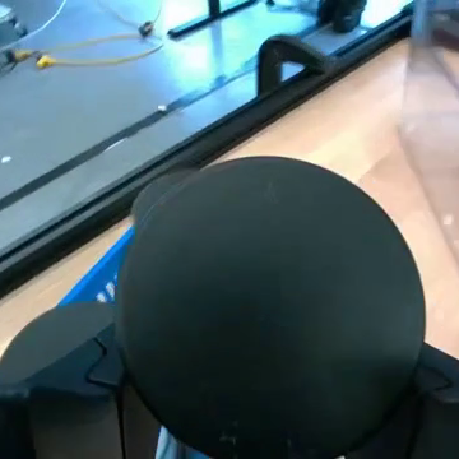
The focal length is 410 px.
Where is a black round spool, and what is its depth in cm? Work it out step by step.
Location: (270, 314)
Opposite edges: (119, 307), (423, 307)
Size in the image = 423 - 119 = 304 px
Physical size: about 4.7 cm
Distance from the camera = focal length * physical size / size in the image = 410 * 4.7 / 304 = 6.3 cm
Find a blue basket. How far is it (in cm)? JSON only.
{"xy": [94, 288], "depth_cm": 20.5}
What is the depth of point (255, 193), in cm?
6.7
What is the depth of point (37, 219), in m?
1.557
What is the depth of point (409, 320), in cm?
6.4
